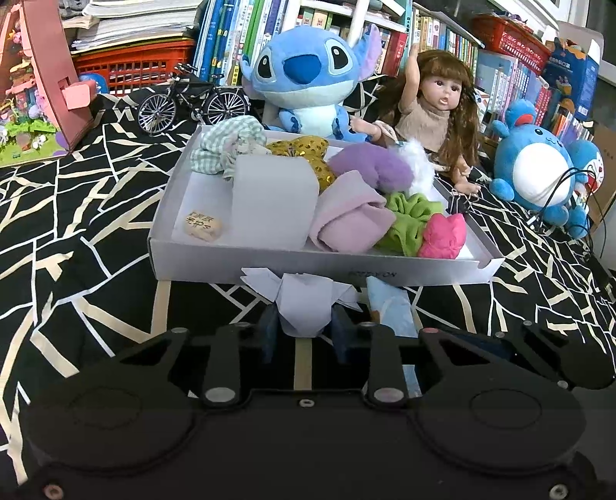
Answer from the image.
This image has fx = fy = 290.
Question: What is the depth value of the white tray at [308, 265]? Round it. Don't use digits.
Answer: nineteen centimetres

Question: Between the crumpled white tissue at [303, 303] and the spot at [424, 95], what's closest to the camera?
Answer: the crumpled white tissue at [303, 303]

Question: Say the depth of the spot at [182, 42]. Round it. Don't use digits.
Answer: thirty-two centimetres

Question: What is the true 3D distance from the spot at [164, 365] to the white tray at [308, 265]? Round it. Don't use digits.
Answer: thirteen centimetres

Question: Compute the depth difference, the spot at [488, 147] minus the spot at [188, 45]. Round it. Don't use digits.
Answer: twenty-one centimetres

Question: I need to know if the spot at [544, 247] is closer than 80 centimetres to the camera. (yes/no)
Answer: yes

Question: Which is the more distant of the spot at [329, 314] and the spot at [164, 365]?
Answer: the spot at [329, 314]

